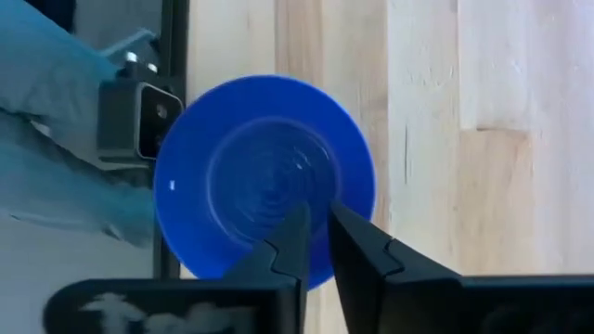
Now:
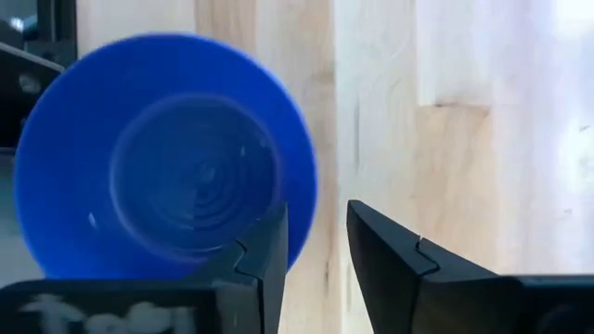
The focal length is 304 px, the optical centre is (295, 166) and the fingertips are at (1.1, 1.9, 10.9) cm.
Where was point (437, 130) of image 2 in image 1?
[478, 150]
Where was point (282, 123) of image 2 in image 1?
[347, 142]
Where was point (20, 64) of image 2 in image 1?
[157, 95]
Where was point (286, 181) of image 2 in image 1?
[345, 189]
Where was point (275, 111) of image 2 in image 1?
[341, 132]
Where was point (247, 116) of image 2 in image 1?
[315, 135]
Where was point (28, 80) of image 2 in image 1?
[161, 108]
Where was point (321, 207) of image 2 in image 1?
[376, 213]
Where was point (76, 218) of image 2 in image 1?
[187, 213]
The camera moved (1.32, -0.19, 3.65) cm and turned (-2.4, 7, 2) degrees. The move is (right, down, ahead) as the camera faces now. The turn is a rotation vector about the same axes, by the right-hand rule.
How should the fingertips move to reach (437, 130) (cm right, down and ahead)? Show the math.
Same point in image 1: (478, 150)
Lens distortion: small
With the camera's turn undone = (478, 150) rotated by (2.4, -7, -2) degrees = (430, 133)
Shift in x = 430 - 437 = -7 px, too small to triangulate
Depth ≈ 16.8 cm
Right of the camera = (x - centre x) · depth / focal length = (437 - 295) · 16.8 / 304 = 7.8 cm
Down from the camera = (y - centre y) · depth / focal length = (130 - 166) · 16.8 / 304 = -2.0 cm
Offset = (right, down, depth) - fingertips = (7.8, -2.0, 16.8) - (1.1, 1.9, 10.9) = (6.7, -3.9, 5.9) cm
Would closing now pinch that exact spot? no
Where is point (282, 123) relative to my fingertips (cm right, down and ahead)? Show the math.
Same point in image 1: (347, 142)
Lens distortion: small
With the camera's turn undone = (347, 142) rotated by (2.4, -7, -2) degrees = (308, 128)
Shift in x = 308 - 282 = 26 px
Pixels from centre = 308 - 295 = 13 px
Depth = (focal length · move right - pixels from centre · move ahead) / shift = (304 · 1.32 - 13 · 3.65) / 26 = (401.28 - 47.45) / 26 = 353.83 / 26 = 13.6 cm
Right of the camera = (x - centre x) · depth / focal length = (282 - 295) · 13.6 / 304 = -0.6 cm
Down from the camera = (y - centre y) · depth / focal length = (123 - 166) · 13.6 / 304 = -1.9 cm
Offset = (right, down, depth) - fingertips = (-0.6, -1.9, 13.6) - (1.1, 1.9, 10.9) = (-1.7, -3.8, 2.7) cm
Would closing now pinch that exact spot? no
